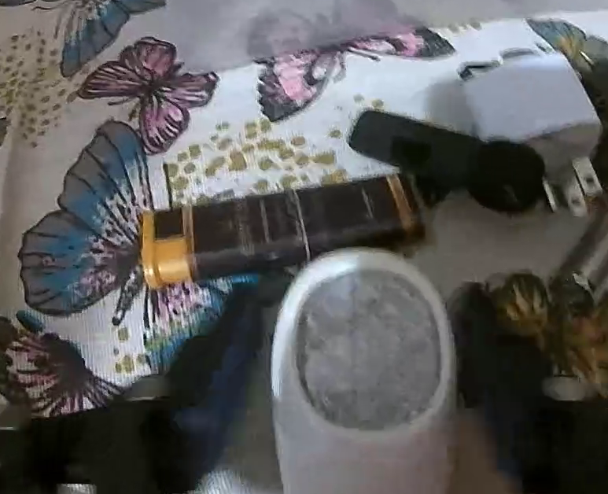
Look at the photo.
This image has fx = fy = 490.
1. From this vantage point, how far off is point [403, 285]? [inches] Round it. Tell me briefly.
Roughly 4 inches from the viewpoint.
2. Measure point [489, 120] to point [519, 363], straight line. [inches] Round it. Tell me briefly.
Just about 3 inches.
3. So how far is point [79, 12] from point [403, 285]? [inches] Round it. Tell me briefly.
approx 7 inches
4. How far away from the viewer does point [295, 263] sit? [inches] Round it. Answer in a sentence.
Its depth is about 5 inches.
5. Could you figure out which of point [537, 226] and point [348, 464] is farther away? Answer in a sentence.
That would be point [537, 226].
6. camera-to-point [79, 12] minus camera-to-point [519, 363]? [inches] Round it. Tell me briefly.
by 4 inches
7. Could you tell me how far apart point [295, 263] and point [348, 464] really are? [inches] Round it. Tell me briefly.
Looks like 2 inches.
